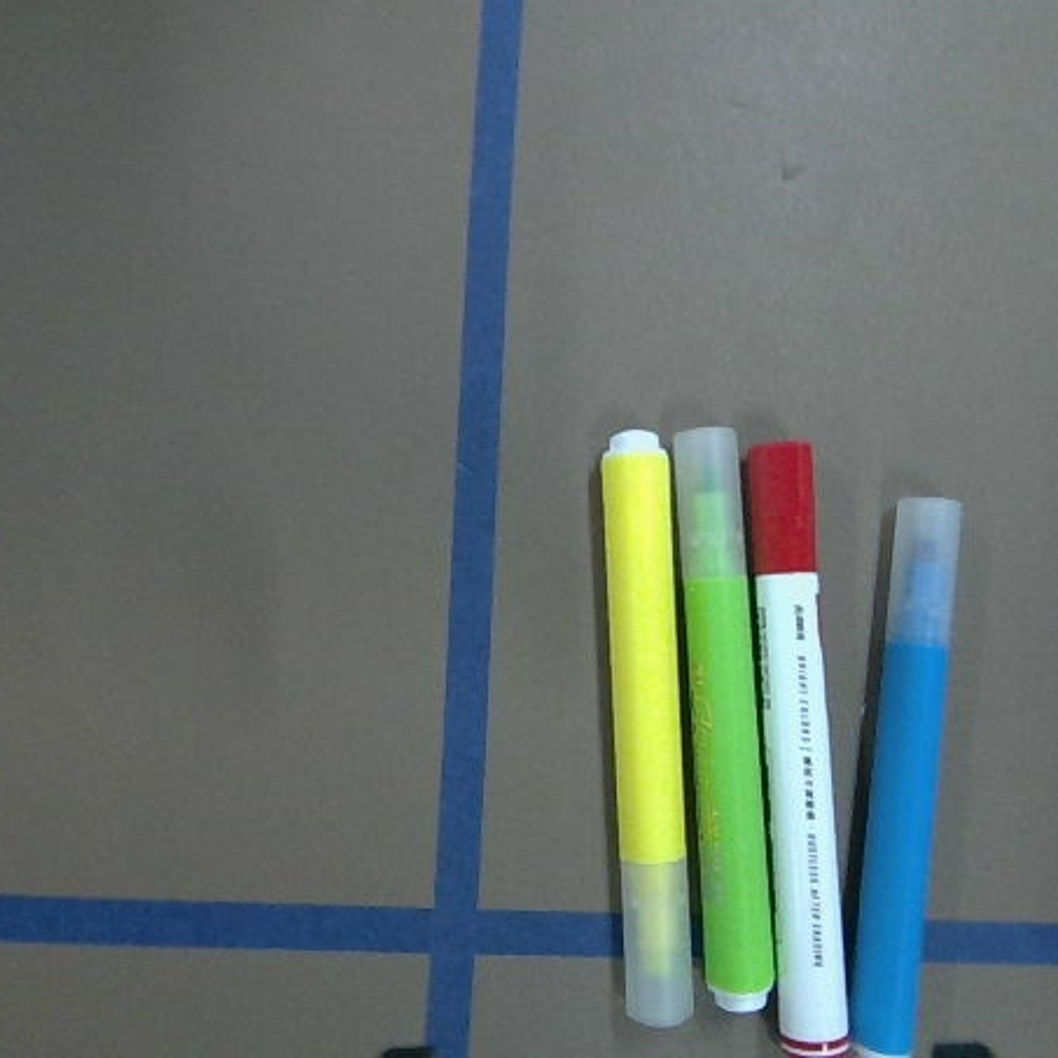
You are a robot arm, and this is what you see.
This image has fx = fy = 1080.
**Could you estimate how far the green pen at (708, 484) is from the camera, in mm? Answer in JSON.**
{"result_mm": 258}

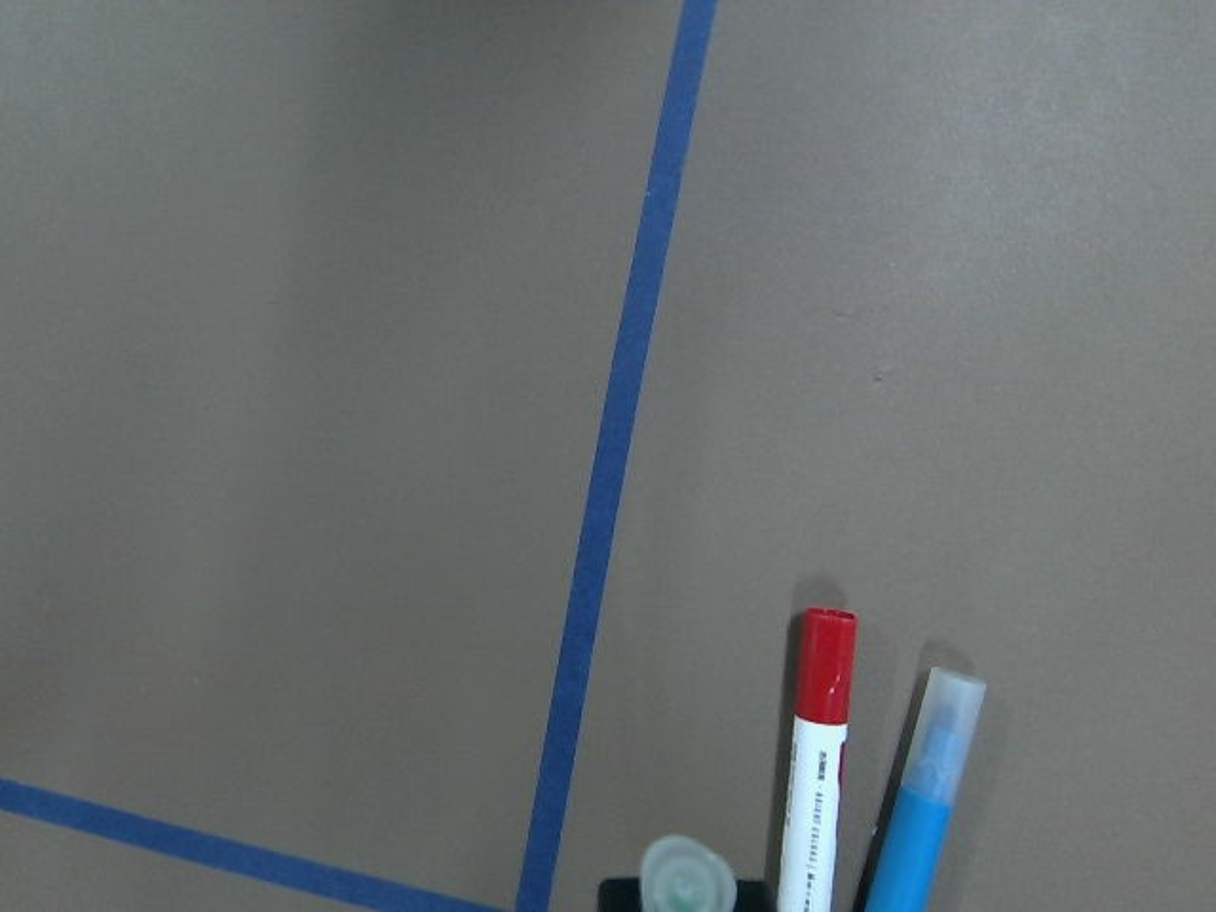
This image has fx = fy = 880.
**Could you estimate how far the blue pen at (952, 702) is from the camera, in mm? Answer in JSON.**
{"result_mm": 249}

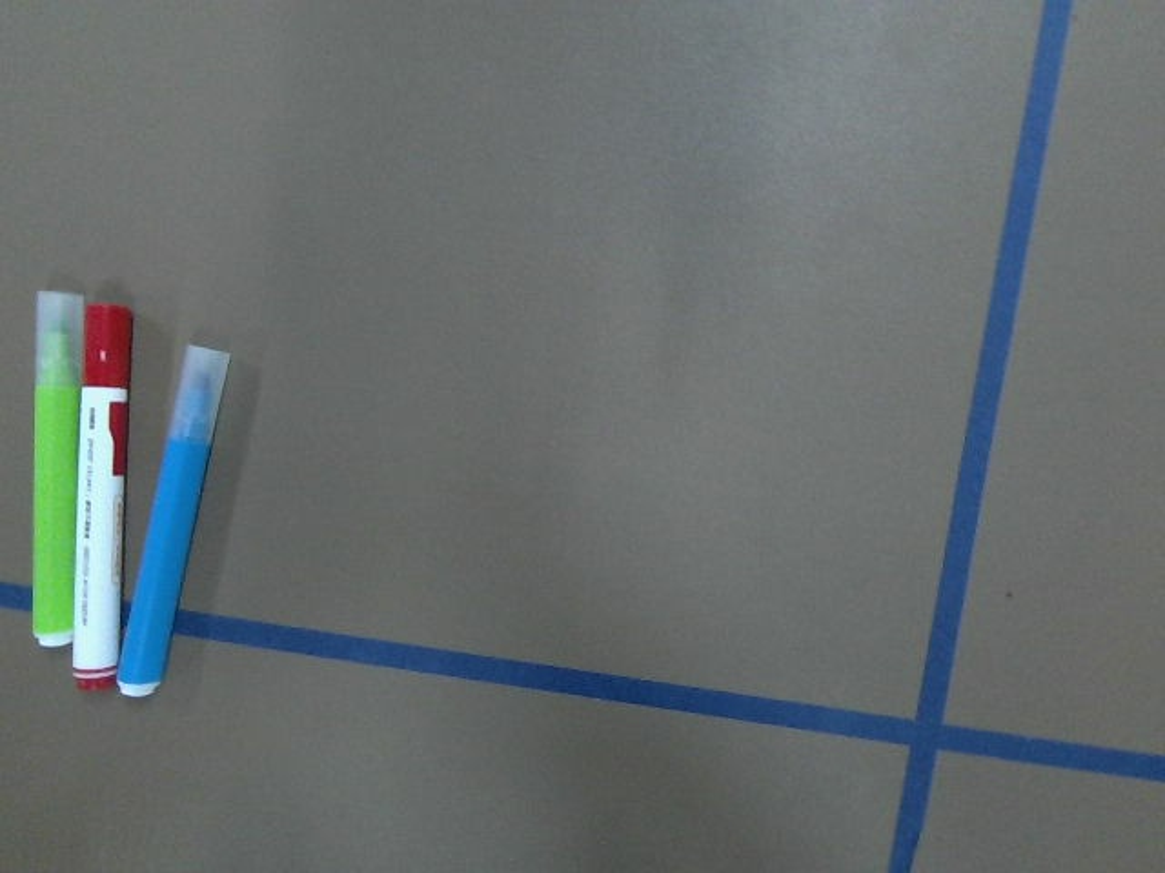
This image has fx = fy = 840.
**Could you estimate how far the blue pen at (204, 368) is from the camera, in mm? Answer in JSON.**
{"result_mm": 310}

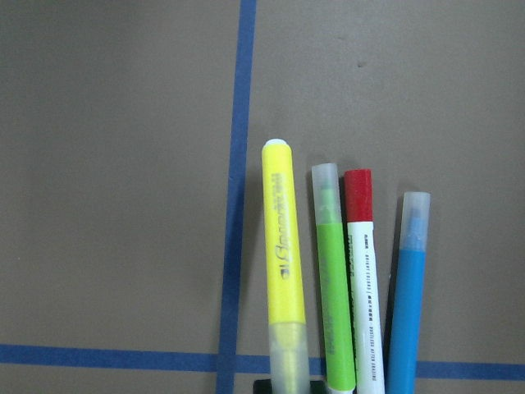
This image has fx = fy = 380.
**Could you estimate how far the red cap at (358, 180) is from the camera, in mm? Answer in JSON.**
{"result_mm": 225}

